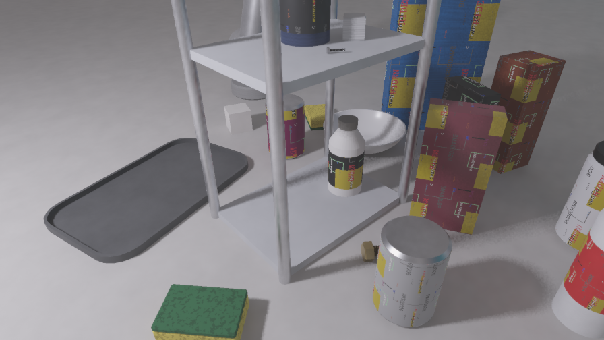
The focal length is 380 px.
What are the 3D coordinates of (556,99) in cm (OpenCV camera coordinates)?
(65.6, -18.2, 97.8)

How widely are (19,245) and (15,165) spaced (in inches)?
10.53

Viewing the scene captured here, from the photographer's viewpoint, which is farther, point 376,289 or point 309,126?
point 309,126

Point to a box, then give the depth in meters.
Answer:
[456, 162], 0.510 meters

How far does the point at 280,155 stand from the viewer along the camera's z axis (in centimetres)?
38.5

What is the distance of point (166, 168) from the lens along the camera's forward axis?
720 millimetres

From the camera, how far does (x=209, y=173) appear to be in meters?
0.555

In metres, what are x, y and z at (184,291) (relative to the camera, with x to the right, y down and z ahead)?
(-0.139, 0.143, 0.450)

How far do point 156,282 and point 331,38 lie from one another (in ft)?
1.287

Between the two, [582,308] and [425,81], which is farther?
[425,81]

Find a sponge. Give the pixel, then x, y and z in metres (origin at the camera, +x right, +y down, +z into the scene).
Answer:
(315,116), at (0.030, -0.121, 0.855)

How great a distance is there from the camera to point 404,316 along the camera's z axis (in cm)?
42.3

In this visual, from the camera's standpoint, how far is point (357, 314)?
45.1 cm

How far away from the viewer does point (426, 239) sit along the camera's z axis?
0.400 metres

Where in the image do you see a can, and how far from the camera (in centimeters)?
[410, 270], 38.4 centimeters

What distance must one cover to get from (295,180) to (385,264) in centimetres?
29.1

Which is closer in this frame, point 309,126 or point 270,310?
point 270,310

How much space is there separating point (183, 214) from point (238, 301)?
212 mm

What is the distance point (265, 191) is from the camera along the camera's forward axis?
2.103 feet

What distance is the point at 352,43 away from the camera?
473 mm

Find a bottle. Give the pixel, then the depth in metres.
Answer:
(346, 158), 0.584 metres
